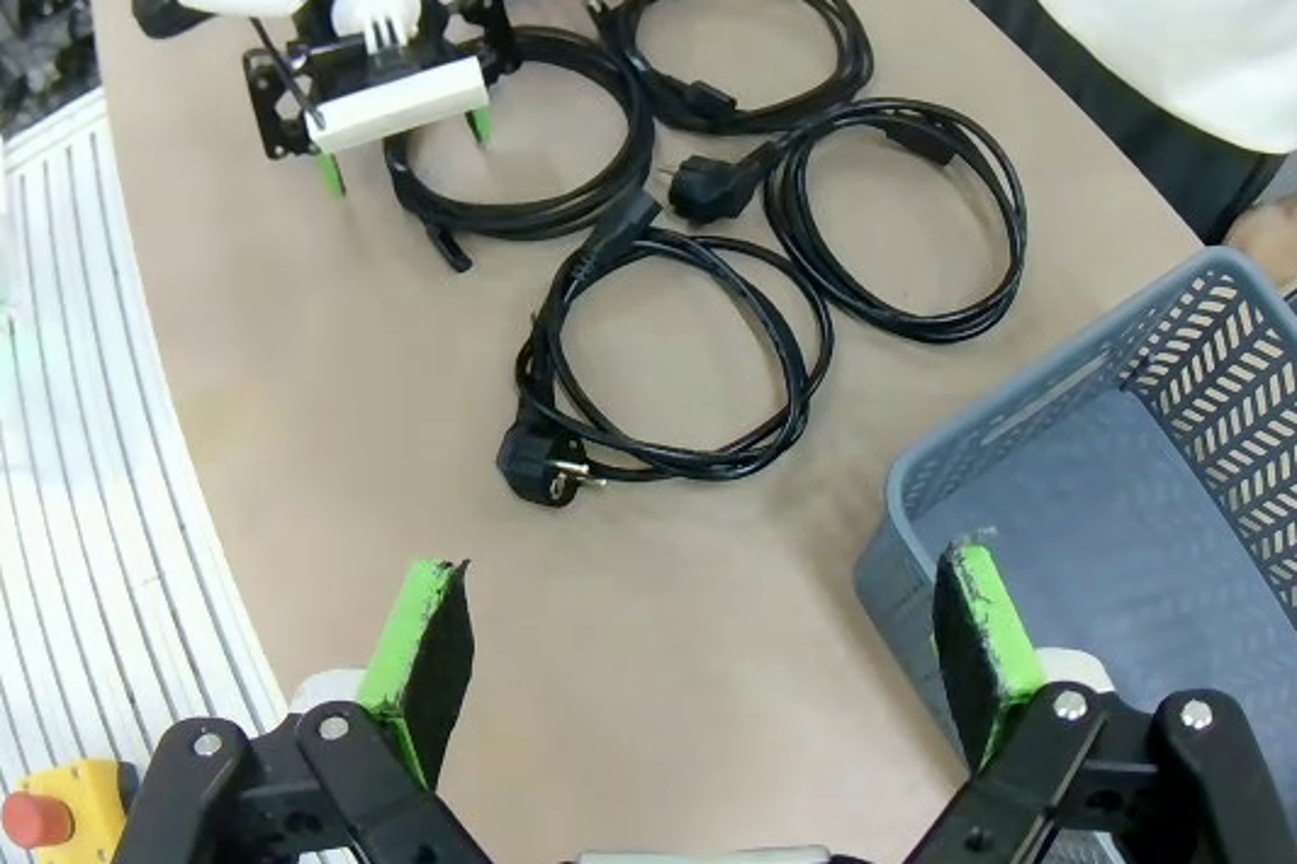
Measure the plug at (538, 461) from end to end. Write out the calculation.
Real span ≈ 4.3 cm
Edge pixels: (501, 443), (582, 483)
Span in pixels = √((582 - 501)² + (483 - 443)²) = 90 px
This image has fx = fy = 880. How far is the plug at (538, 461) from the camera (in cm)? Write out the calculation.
Depth = focal length × real span / span in pixels = 880 × 4.3 / 90 = 42.0 cm
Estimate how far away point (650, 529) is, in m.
0.420
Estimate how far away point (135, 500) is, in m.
0.552
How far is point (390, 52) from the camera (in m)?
0.340
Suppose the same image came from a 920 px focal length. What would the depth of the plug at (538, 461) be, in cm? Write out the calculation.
Depth = focal length × real span / span in pixels = 920 × 4.3 / 90 = 44.0 cm
